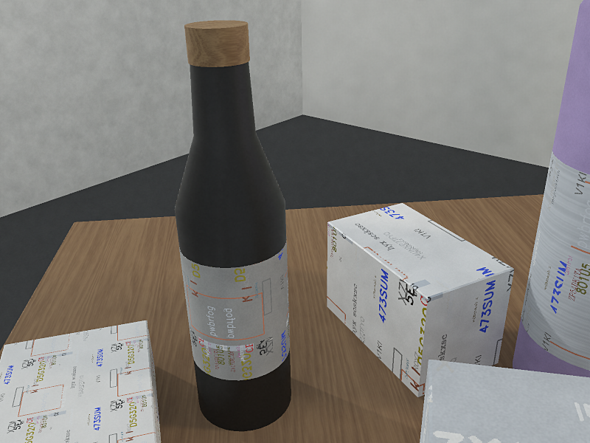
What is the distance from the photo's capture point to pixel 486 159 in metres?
2.873

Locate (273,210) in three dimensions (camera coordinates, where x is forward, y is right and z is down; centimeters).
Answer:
(29.5, -1.1, -0.6)

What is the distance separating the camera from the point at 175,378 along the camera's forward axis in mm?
388

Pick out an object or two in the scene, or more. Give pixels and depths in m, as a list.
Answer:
- bottle [232, 241]: 0.287 m

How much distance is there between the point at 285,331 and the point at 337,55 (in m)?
3.200

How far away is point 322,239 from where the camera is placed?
56.3cm

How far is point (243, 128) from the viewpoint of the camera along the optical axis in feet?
0.919

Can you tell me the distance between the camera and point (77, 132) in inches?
99.88

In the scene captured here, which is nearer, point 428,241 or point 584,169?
point 584,169

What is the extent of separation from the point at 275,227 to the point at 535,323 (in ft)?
0.579

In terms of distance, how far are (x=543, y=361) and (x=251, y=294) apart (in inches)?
7.36

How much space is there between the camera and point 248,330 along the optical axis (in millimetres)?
313

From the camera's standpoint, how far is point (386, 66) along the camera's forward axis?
3159 mm

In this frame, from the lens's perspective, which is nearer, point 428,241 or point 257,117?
point 428,241

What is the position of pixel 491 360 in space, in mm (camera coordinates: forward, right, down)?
(389, 134, 95)

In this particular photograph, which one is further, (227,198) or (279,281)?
(279,281)

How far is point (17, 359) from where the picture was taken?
1.143ft

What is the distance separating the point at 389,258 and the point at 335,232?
0.183 ft
